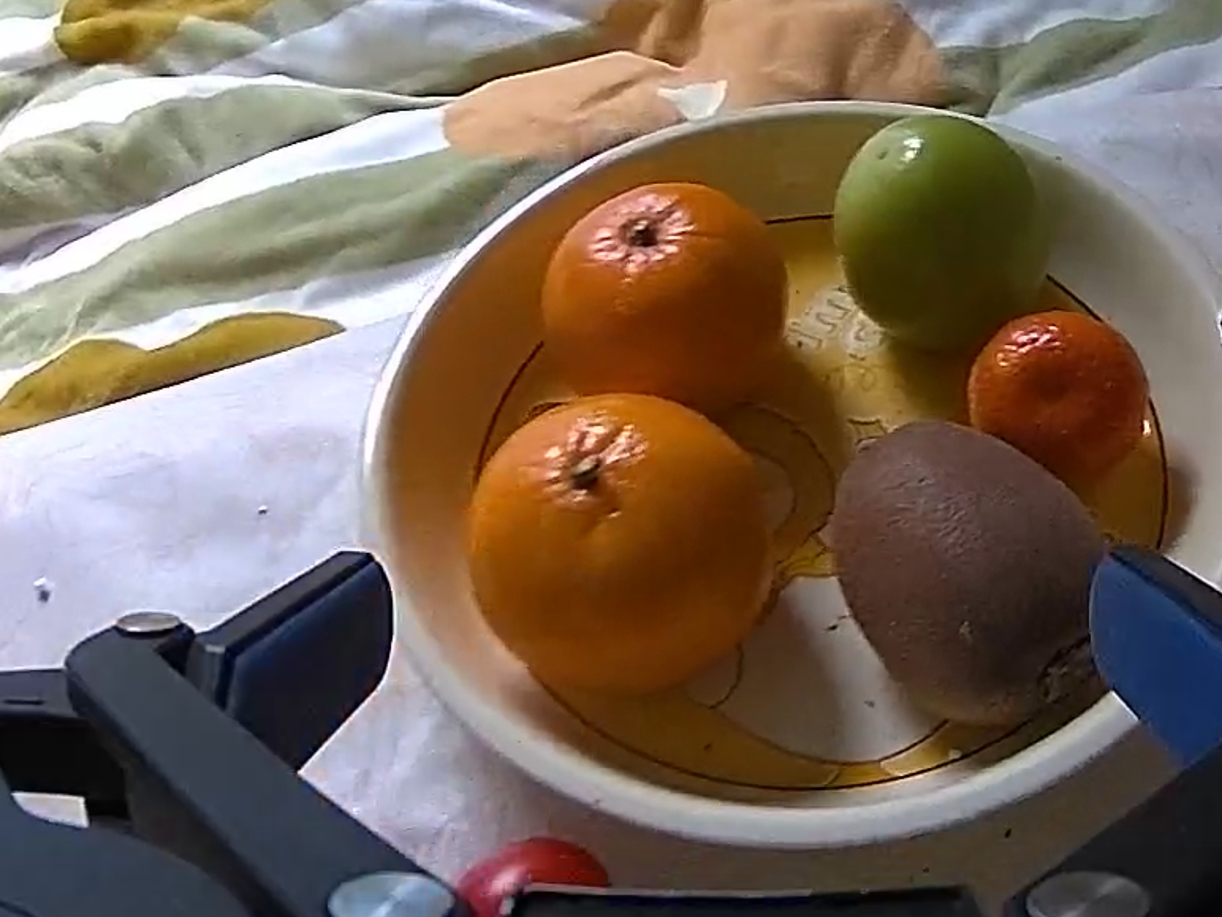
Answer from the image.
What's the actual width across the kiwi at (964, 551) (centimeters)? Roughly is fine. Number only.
5
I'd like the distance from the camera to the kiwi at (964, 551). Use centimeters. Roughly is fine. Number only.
21
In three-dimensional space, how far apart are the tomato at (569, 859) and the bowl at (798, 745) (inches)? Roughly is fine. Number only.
2
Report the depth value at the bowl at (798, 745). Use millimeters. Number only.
227
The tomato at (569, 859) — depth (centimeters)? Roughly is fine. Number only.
20
